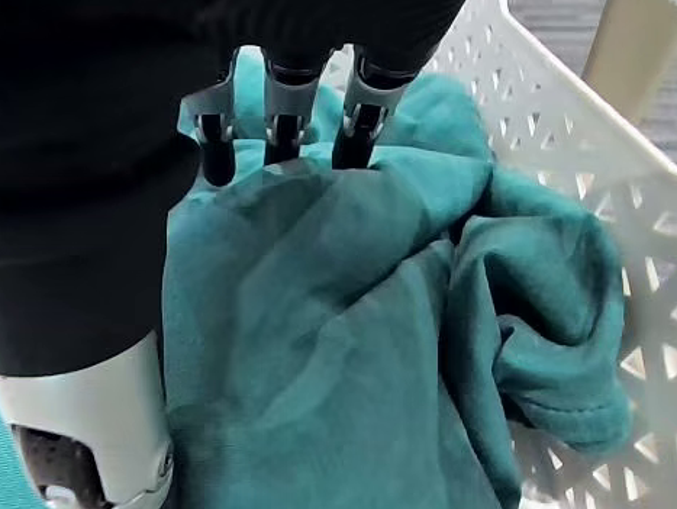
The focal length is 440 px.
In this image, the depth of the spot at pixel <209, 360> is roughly 0.103 meters.
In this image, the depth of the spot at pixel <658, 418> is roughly 0.134 meters.
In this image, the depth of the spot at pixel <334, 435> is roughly 0.104 meters.
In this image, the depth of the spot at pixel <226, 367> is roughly 0.103 meters.
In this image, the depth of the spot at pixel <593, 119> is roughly 0.162 meters.
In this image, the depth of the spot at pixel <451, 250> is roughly 0.158 meters.
